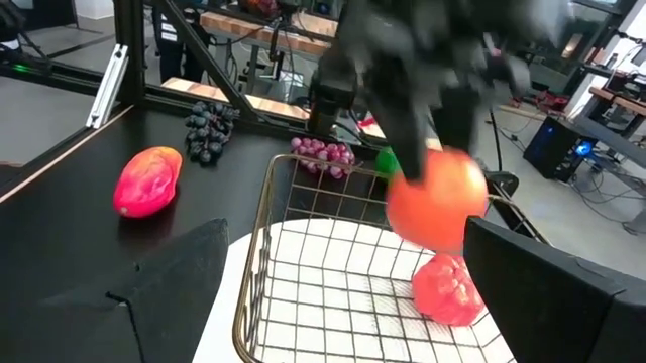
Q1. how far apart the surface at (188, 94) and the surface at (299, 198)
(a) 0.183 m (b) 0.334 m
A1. b

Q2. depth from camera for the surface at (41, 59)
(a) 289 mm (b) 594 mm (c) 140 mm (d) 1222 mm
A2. b

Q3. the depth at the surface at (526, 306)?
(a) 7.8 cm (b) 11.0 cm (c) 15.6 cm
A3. a

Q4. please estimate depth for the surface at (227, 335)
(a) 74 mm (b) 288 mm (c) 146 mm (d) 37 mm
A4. b

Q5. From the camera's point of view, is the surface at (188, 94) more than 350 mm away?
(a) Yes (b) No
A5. a

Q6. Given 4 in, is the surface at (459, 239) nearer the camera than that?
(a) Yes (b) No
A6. b

